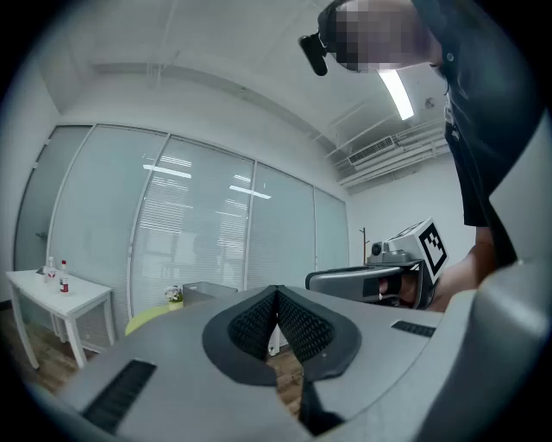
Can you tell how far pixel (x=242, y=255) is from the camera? ~132 cm
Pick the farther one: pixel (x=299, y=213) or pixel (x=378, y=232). Pixel (x=378, y=232)
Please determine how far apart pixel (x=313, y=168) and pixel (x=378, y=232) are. ~183 cm
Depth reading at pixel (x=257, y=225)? ~147 cm
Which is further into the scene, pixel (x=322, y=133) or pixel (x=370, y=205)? Pixel (x=370, y=205)
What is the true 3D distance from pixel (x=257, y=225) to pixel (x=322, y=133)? ~218 cm
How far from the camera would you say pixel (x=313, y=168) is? ~232 cm
